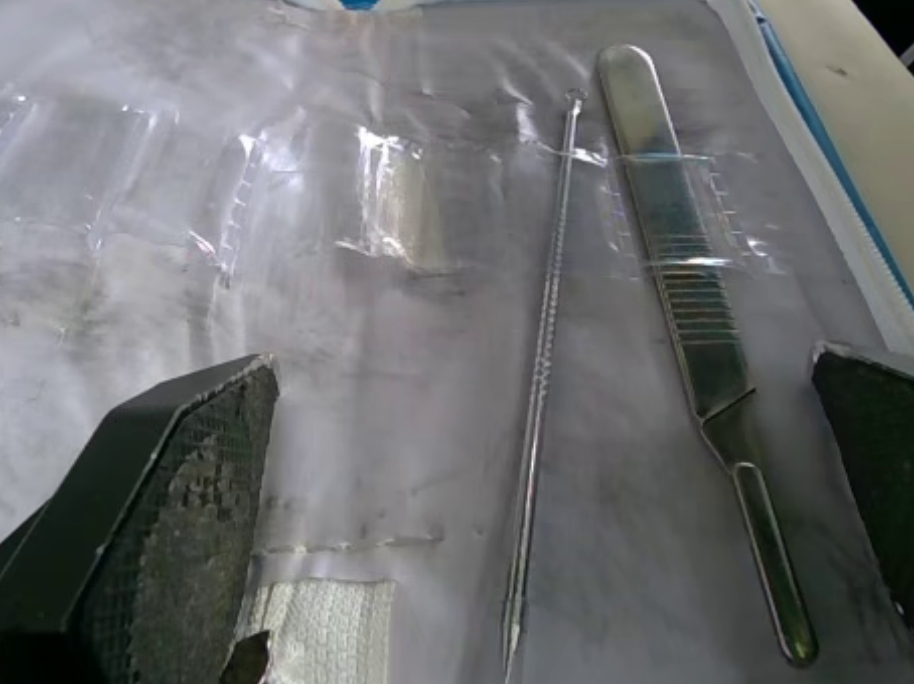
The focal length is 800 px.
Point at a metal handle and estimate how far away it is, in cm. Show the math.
Pixel: (786, 604)
Edge pixels: (742, 464), (804, 664)
Apparent size = √((804 − 742)² + (664 − 464)²) = 209 px
Physical size ≈ 2.2 cm
Depth = focal length × physical size ÷ apparent size = 800 × 2.2 ÷ 209 = 8.4 cm
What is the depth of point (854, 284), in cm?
11.2
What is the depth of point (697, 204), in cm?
12.3
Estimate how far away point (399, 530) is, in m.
0.09
